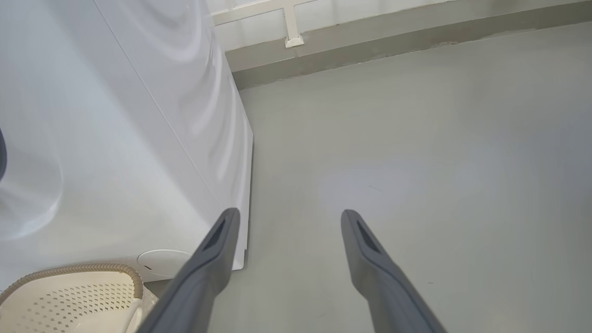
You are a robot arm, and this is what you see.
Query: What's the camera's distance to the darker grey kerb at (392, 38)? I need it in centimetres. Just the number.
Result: 86.5
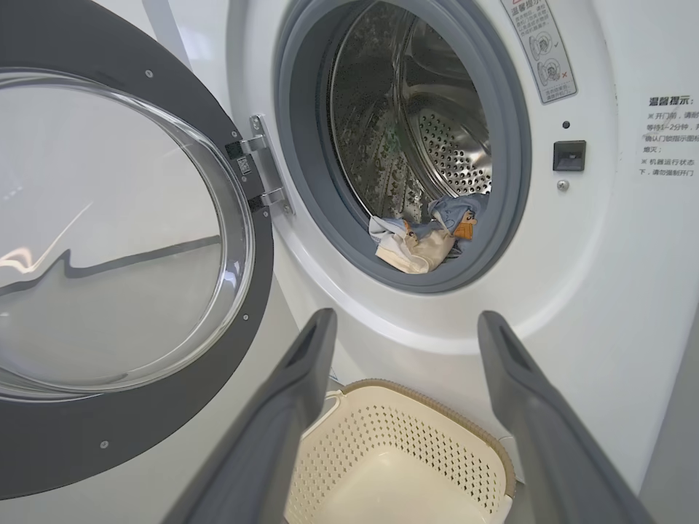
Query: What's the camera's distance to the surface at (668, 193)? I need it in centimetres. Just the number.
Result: 18.8
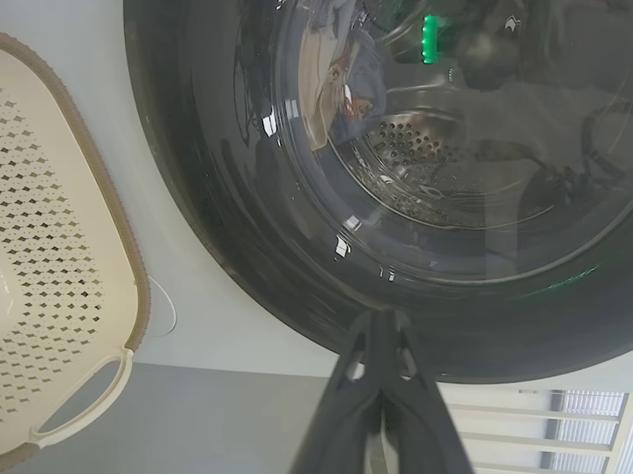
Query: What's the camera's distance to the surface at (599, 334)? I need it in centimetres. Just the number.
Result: 31.0
